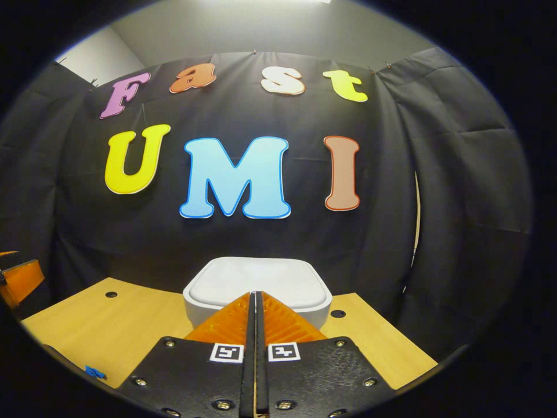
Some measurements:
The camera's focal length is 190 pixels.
- The spot at pixel (x=202, y=179) — depth?
1) 47.9 centimetres
2) 27.8 centimetres
- 1
- Which has the larger depth value, the spot at pixel (x=382, y=190) or the spot at pixel (x=203, y=117)?
1) the spot at pixel (x=382, y=190)
2) the spot at pixel (x=203, y=117)
- 1
- Estimate, in the real 3D scene, the distance from the spot at pixel (x=295, y=89) to the spot at pixel (x=203, y=117).
1) 35.6 centimetres
2) 52.3 centimetres
- 1
- Checking: how far is the spot at pixel (x=382, y=213) from my camera right now?
1) 60.8 centimetres
2) 230.8 centimetres
3) 31.2 centimetres
4) 118.4 centimetres
- 1
- What's the camera's distance to the spot at pixel (x=295, y=89)?
1) 82.7 centimetres
2) 125.1 centimetres
3) 189.0 centimetres
4) 54.7 centimetres
- 4
- How much distance lies between the spot at pixel (x=382, y=190) and the spot at pixel (x=204, y=256), point to point?
1) 66.4 centimetres
2) 109.4 centimetres
3) 180.0 centimetres
- 1
- Report the depth value at the spot at pixel (x=194, y=261).
1) 33.7 centimetres
2) 15.4 centimetres
3) 49.8 centimetres
4) 22.7 centimetres
- 3
